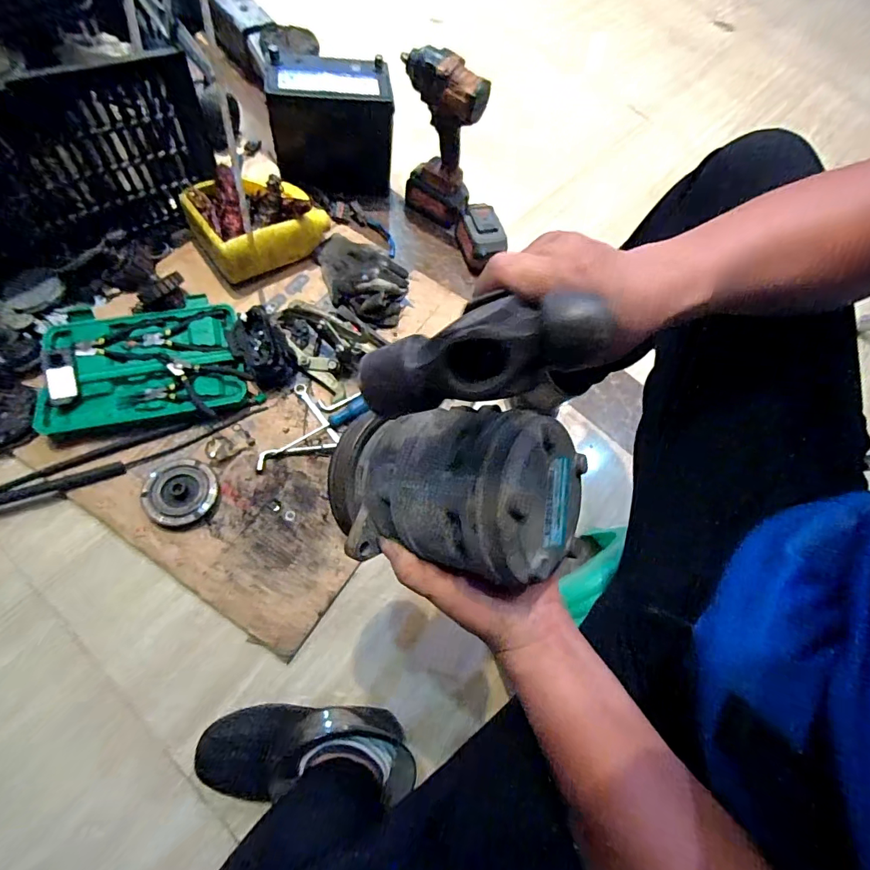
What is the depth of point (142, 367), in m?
0.688
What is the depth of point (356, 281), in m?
0.809
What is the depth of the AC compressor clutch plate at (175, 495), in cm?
65.6
